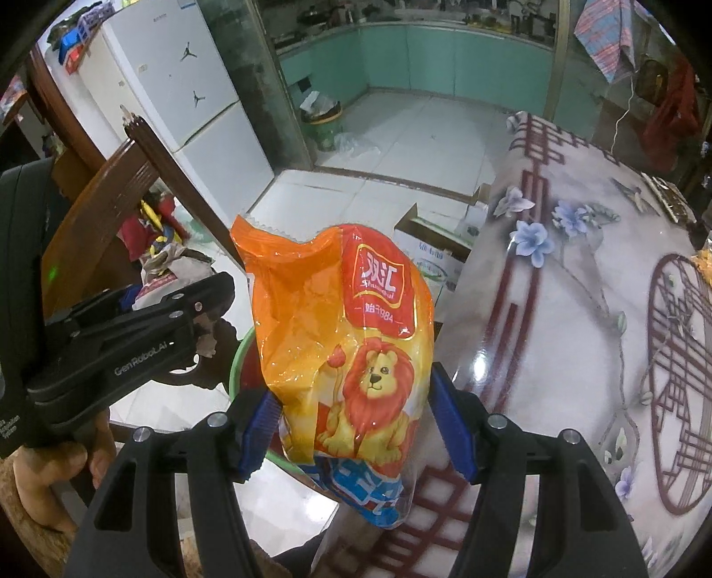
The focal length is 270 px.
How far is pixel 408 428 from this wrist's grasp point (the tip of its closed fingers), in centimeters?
3.9

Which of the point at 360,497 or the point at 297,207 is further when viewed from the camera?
the point at 297,207

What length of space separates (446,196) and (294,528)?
163.7 cm

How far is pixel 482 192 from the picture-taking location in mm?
1022

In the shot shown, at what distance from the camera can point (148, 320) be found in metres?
0.092

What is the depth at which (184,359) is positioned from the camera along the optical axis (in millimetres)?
100

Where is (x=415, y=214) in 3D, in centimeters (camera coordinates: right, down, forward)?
(23.0, -33.5, 102.9)

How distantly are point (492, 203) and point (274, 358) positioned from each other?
0.349 m

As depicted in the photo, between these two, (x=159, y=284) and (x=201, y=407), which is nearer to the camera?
(x=159, y=284)

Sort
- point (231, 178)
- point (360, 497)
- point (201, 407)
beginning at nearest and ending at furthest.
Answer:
1. point (360, 497)
2. point (201, 407)
3. point (231, 178)

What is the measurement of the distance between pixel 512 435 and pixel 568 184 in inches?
16.48

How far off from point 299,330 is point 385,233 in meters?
1.182

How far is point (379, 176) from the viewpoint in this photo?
1.420 m

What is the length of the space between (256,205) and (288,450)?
165.2 centimetres

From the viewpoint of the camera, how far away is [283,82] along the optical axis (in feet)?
3.413

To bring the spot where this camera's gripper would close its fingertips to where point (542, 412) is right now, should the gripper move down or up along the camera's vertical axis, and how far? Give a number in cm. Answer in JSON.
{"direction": "down", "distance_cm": 6.3}

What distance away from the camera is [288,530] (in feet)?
2.376

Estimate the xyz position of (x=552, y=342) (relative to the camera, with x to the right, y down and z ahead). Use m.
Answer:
(0.188, 0.041, 0.211)

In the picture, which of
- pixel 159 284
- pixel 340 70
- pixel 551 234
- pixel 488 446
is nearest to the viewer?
pixel 488 446

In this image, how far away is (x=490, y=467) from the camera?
56 mm

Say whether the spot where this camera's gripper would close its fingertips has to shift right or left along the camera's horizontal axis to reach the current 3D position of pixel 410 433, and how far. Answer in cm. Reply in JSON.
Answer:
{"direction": "right", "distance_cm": 2.1}

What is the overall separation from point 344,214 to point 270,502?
4.366 ft

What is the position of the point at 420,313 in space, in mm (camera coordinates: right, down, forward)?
(26, 5, 110)

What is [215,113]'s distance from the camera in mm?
981

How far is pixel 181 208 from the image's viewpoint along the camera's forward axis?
1214 millimetres

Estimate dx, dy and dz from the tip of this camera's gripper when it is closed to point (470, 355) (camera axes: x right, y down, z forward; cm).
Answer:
(9.9, 1.2, 9.4)

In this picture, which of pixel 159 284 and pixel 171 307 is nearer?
pixel 171 307
